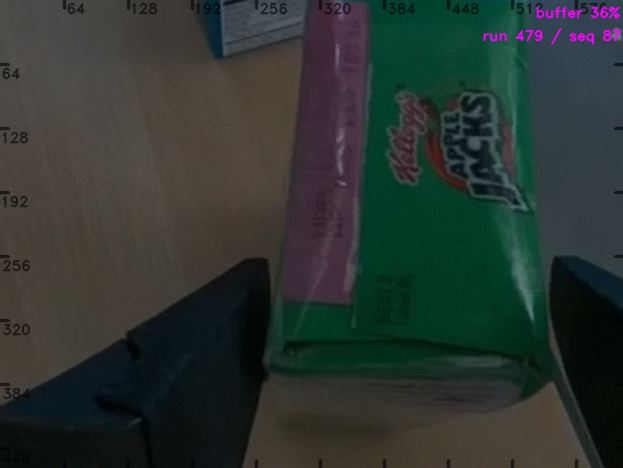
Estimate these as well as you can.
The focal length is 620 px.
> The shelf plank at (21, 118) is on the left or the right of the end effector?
Should be left.
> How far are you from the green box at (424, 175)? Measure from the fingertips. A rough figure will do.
My estimate: 1 in.
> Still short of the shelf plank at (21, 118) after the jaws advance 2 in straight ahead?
Yes
